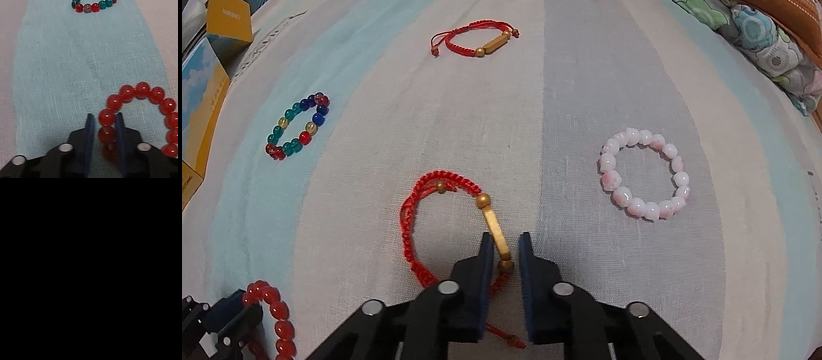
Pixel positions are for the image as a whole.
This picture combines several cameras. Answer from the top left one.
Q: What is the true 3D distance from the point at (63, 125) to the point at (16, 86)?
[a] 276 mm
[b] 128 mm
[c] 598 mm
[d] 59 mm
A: d
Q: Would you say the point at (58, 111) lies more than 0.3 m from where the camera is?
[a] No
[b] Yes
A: a
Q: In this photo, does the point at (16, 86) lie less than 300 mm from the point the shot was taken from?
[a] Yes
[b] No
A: a
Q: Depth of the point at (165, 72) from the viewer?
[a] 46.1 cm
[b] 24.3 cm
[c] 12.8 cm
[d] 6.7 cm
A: c
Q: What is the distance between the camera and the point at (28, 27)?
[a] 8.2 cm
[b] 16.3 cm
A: b
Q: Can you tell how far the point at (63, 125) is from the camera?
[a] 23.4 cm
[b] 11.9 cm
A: b
